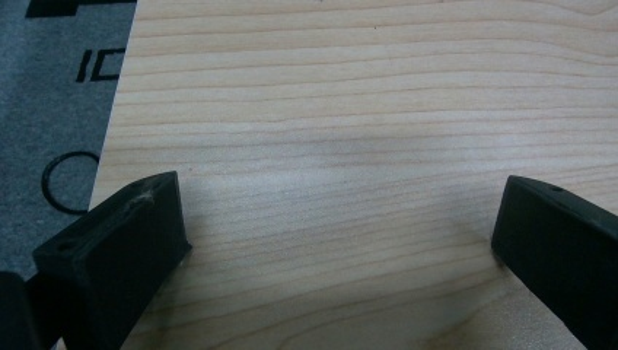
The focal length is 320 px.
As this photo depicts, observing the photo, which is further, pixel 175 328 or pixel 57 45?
pixel 57 45

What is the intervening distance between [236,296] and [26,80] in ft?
3.400

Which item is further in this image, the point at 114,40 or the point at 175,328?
the point at 114,40

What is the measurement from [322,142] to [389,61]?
0.155ft

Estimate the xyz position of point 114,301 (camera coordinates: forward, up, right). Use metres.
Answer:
(0.059, -0.024, -0.037)

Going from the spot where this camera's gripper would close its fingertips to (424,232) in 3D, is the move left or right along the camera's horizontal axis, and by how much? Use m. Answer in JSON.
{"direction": "right", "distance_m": 0.028}

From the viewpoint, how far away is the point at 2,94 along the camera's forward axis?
791 millimetres

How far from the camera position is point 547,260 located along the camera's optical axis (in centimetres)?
7.1

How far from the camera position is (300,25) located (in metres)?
0.140

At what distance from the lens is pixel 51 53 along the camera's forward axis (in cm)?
84.3

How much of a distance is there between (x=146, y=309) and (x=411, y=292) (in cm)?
8.1

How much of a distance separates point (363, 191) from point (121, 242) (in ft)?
0.241

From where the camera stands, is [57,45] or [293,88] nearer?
[293,88]

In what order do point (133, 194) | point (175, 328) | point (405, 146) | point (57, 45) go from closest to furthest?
1. point (133, 194)
2. point (175, 328)
3. point (405, 146)
4. point (57, 45)

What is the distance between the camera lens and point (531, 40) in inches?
5.33

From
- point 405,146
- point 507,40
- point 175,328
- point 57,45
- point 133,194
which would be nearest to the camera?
point 133,194

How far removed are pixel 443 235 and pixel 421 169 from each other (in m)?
0.024

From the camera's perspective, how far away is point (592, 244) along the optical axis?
0.061 meters

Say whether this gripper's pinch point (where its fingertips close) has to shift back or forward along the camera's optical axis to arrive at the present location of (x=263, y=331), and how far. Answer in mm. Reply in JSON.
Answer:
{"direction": "back", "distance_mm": 20}

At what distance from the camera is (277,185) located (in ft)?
0.361

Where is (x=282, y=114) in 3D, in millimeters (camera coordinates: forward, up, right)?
(121, 23, -10)

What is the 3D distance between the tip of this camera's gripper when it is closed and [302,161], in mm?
17

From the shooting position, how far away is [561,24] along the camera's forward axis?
0.139 metres

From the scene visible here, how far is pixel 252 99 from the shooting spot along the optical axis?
0.407 feet

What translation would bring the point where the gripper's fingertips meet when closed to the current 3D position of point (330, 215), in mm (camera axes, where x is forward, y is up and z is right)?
(-7, -6, -3)

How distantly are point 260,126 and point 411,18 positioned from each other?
0.086m

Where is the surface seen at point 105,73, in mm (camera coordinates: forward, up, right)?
(814, 264, -528)
